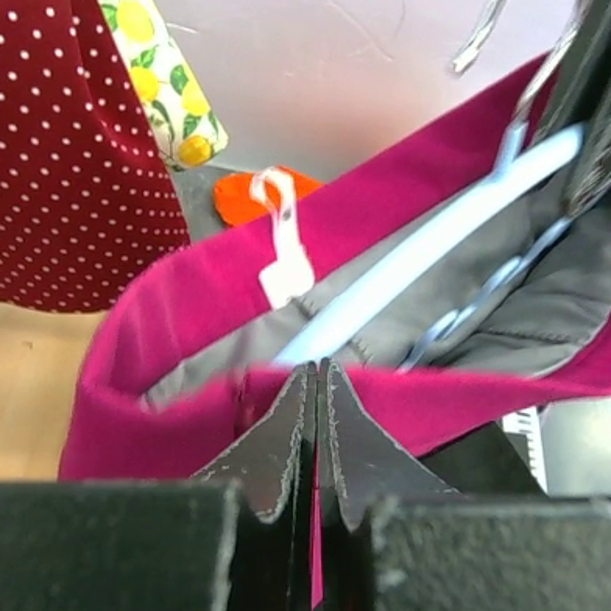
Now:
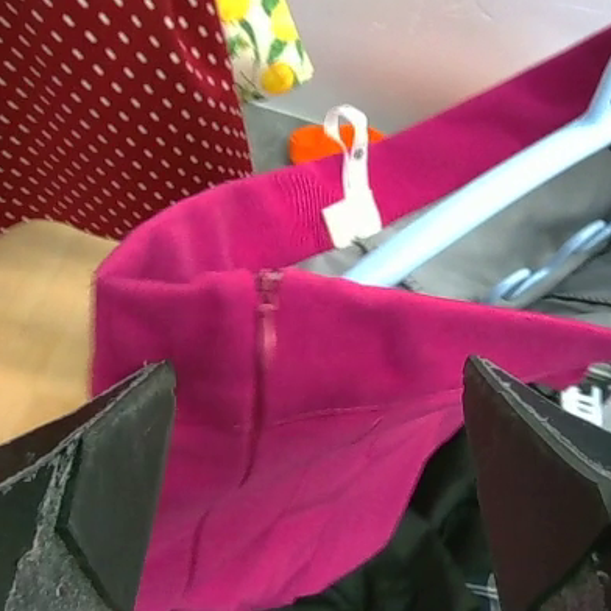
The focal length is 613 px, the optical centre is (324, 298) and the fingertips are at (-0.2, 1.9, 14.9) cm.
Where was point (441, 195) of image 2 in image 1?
[369, 246]
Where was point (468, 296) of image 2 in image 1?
[404, 342]
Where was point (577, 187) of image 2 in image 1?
[492, 228]
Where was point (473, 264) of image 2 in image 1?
[405, 309]
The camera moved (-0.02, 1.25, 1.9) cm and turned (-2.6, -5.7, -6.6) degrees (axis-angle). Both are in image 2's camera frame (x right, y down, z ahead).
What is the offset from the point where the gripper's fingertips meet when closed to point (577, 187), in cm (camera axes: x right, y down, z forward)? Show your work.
In image 1: (492, 228)
Lens distortion: small
With the camera's turn undone = (492, 228) rotated by (2.6, 5.7, 6.6) degrees = (570, 221)
Parallax in y = 221 - 187 = 34 px
Pixels from centre = 221 - 298 = -77 px
Depth = (focal length · move down - pixels from centre · move ahead) / parallax = (613 · 1.25 - (-77) · 1.9) / 34 = (766.25 - (-146.3)) / 34 = 912.55 / 34 = 26.8 cm
Right of the camera = (x - centre x) · depth / focal length = (577 - 324) · 26.8 / 613 = 11.1 cm
Down from the camera = (y - centre y) · depth / focal length = (187 - 298) · 26.8 / 613 = -4.9 cm
Offset = (right, down, depth) - fingertips = (11.1, -4.9, 26.8) - (-0.2, 1.9, 14.9) = (11.3, -6.8, 11.9) cm
Between the fingers? no
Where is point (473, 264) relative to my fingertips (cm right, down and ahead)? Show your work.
In image 1: (405, 309)
Lens distortion: small
With the camera's turn undone = (405, 309) rotated by (2.6, 5.7, 6.6) degrees = (468, 294)
Parallax in y = 294 - 264 = 30 px
Pixels from centre = 294 - 298 = -4 px
Depth = (focal length · move down - pixels from centre · move ahead) / parallax = (613 · 1.25 - (-4) · 1.9) / 30 = (766.25 - (-7.6)) / 30 = 773.85 / 30 = 25.8 cm
Right of the camera = (x - centre x) · depth / focal length = (473 - 324) · 25.8 / 613 = 6.3 cm
Down from the camera = (y - centre y) · depth / focal length = (264 - 298) · 25.8 / 613 = -1.4 cm
Offset = (right, down, depth) - fingertips = (6.3, -1.4, 25.8) - (-0.2, 1.9, 14.9) = (6.5, -3.3, 10.9) cm
Between the fingers? no
